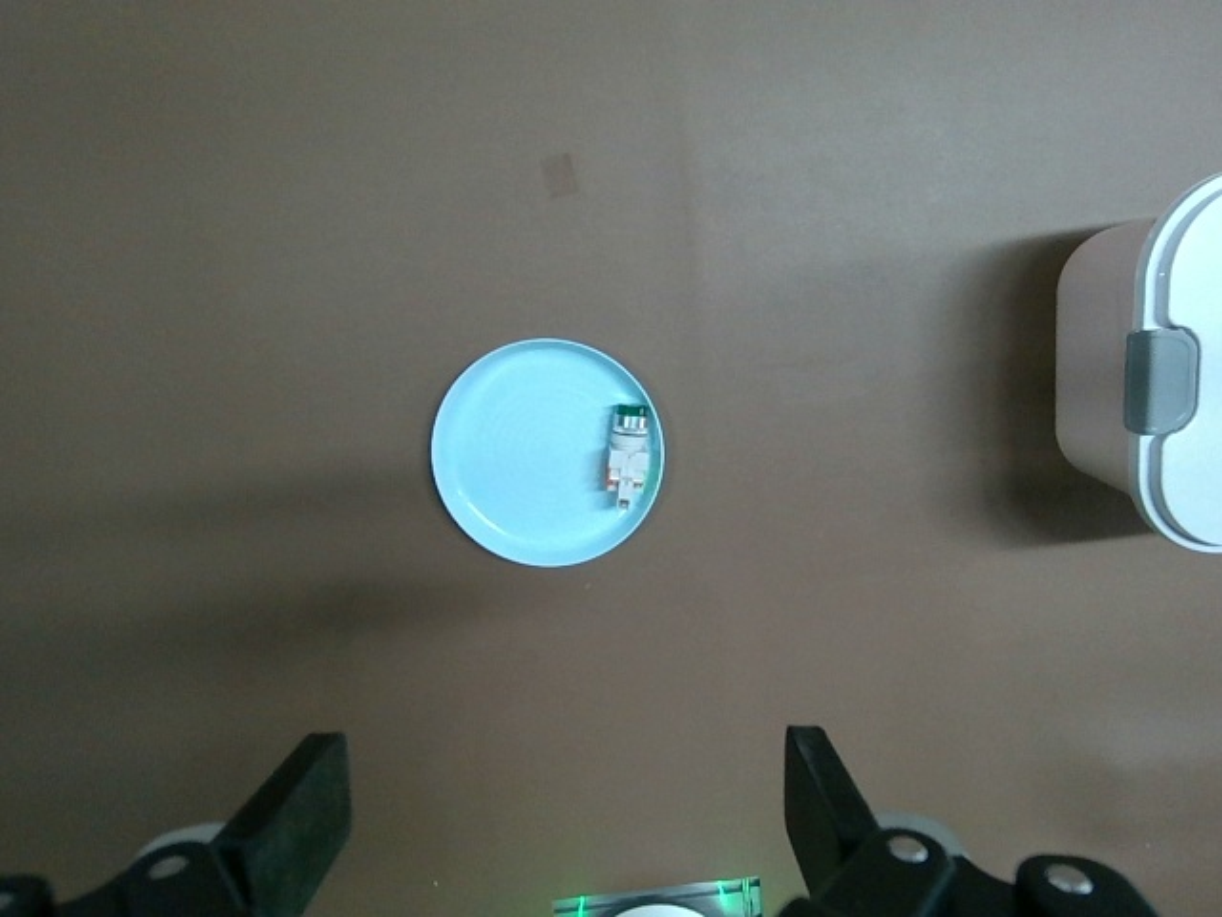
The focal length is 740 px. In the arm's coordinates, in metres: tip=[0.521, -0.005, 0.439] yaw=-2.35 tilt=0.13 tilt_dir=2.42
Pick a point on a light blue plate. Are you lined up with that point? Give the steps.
Light blue plate: at (524, 419)
Going straight down, the gripper lands at: (599, 424)
Offset right in the image ≈ -0.059 m
Offset up in the image ≈ 0.006 m
Image right, in the arm's axes = (cos(yaw), sin(yaw)) = (cos(-2.35), sin(-2.35)) = (-0.703, -0.711)
Image up, in the arm's axes = (-sin(yaw), cos(yaw)) = (0.711, -0.703)
Move = offset right × image right + offset up × image up = -0.059 × (-0.703, -0.711) + 0.006 × (0.711, -0.703) = (0.046, 0.038) m
New position = tip + move = (0.521, -0.005) + (0.046, 0.038) = (0.567, 0.033) m
Distance to move = √(0.046² + 0.038²) = 0.060 m
Lined up (within 0.02 m)? 0.060 ≥ 0.02, so no
